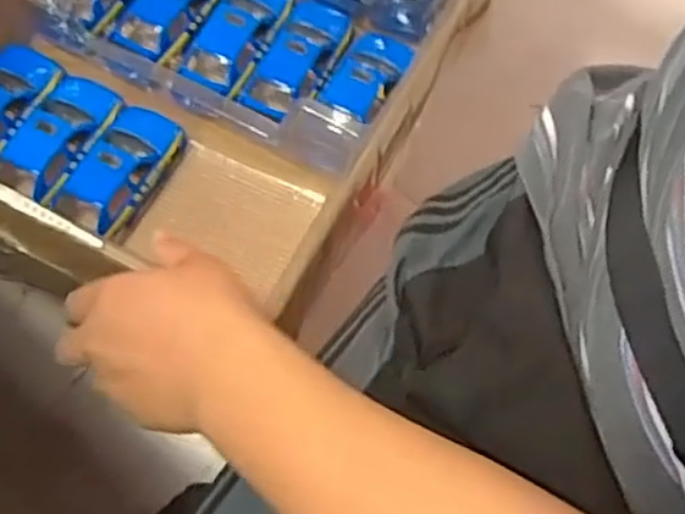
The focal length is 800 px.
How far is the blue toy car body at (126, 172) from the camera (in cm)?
58.6
